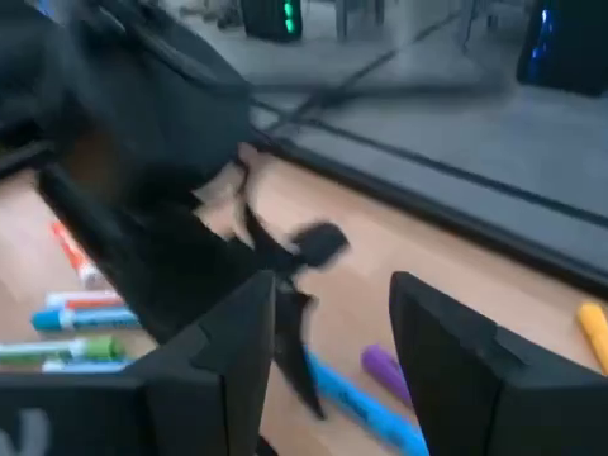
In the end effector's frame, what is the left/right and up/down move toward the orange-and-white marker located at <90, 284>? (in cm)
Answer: Left 22.2 cm and down 14.8 cm
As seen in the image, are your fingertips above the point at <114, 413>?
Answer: Yes
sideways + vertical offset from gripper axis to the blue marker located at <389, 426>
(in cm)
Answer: Right 5.4 cm and down 17.5 cm
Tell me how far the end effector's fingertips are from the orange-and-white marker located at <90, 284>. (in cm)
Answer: Roughly 38.4 cm
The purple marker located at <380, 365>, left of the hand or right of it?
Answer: Right
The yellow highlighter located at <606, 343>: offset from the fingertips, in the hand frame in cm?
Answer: Right 23.1 cm, down 14.2 cm and forward 16.9 cm
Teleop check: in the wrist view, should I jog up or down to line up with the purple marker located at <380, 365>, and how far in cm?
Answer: Down 15.7 cm
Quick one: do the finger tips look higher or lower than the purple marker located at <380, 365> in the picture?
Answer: Higher
